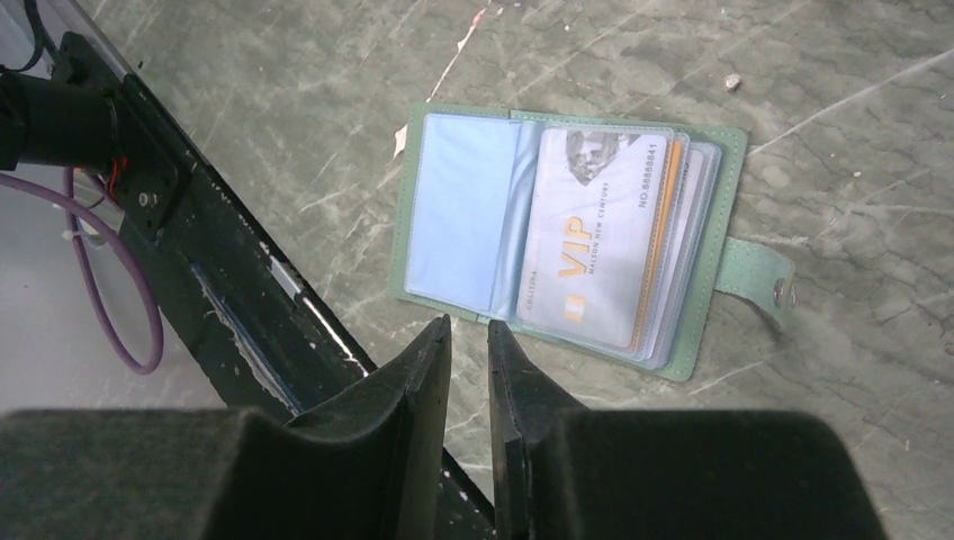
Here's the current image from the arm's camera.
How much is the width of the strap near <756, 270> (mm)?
About 21 mm.
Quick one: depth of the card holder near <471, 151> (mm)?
About 234 mm.
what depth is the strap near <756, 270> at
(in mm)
About 189 mm.
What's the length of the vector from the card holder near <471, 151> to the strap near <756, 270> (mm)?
About 134 mm.
